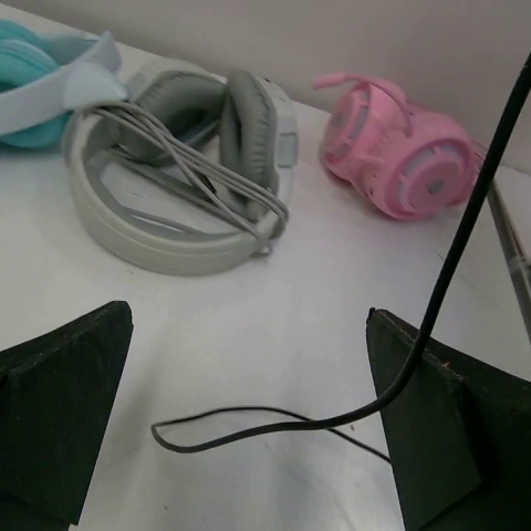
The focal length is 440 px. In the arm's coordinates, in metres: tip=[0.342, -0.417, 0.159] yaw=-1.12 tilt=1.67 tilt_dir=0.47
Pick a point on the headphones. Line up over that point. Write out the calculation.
Headphones: at (405, 155)
Where the gripper would land: (197, 467)
Gap right in the image ≈ 0.143 m
Gap up in the image ≈ 0.244 m
Image right, in the arm's axes = (cos(yaw), sin(yaw)) = (cos(-1.12), sin(-1.12)) = (0.436, -0.900)
Image up, in the arm's axes = (-sin(yaw), cos(yaw)) = (0.900, 0.436)
Move = gap right · image right + gap up · image up = 0.143 · (0.436, -0.900) + 0.244 · (0.900, 0.436) = (0.282, -0.022) m
New position = tip + move = (0.342, -0.417) + (0.282, -0.022) = (0.624, -0.439) m
Length of the move = √(0.282² + (-0.022)²) = 0.283 m
Lined up before moving (within 0.02 m)? 0.283 ≥ 0.02, so no
